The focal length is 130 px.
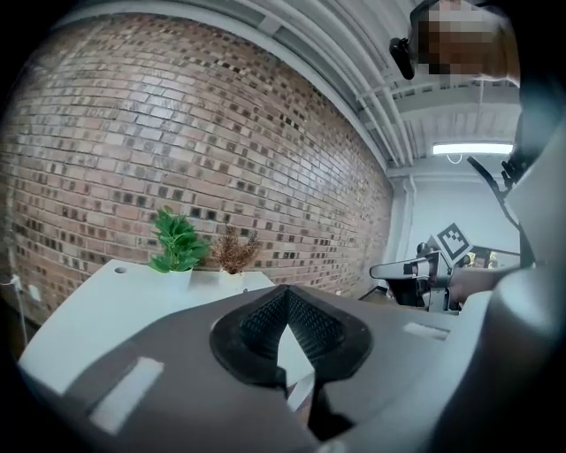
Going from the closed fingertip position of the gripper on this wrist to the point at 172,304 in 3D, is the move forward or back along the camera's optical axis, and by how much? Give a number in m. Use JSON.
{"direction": "forward", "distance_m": 0.195}

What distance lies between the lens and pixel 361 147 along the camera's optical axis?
1.399 meters

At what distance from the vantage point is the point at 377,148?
1722mm

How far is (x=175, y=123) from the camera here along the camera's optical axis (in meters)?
0.427

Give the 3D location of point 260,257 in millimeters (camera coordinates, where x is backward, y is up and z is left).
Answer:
(-773, -205, 143)

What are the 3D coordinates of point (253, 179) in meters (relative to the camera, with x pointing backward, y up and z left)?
(-0.696, 0.236, 0.169)

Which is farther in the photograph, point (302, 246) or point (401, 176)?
point (401, 176)

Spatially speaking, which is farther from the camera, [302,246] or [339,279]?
[339,279]

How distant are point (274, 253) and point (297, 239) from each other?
0.654ft

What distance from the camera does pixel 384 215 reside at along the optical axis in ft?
6.952

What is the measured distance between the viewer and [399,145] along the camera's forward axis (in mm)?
1407

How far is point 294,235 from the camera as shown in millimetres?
904

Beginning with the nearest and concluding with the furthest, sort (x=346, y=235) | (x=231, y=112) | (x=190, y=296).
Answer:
(x=190, y=296), (x=231, y=112), (x=346, y=235)

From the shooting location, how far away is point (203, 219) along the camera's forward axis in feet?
1.889

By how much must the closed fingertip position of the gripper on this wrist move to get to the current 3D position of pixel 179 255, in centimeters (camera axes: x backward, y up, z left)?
(-26.2, -5.6, 36.0)

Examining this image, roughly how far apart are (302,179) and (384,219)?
7.037ft

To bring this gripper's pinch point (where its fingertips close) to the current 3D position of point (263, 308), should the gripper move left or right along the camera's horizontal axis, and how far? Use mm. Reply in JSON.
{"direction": "left", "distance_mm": 22}

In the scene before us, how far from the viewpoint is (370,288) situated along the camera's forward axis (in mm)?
2197

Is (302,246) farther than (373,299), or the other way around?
(373,299)

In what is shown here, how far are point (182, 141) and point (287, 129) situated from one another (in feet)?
2.063

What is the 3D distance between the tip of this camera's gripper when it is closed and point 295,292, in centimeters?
1.5

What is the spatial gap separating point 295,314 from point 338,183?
1.239 meters

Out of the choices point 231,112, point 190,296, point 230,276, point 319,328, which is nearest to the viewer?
point 319,328

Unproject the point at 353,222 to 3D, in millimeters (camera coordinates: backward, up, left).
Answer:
(-1387, 1, -762)

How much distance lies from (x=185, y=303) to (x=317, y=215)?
950 mm

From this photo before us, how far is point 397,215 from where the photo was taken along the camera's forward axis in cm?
239.6

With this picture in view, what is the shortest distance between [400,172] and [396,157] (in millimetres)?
313
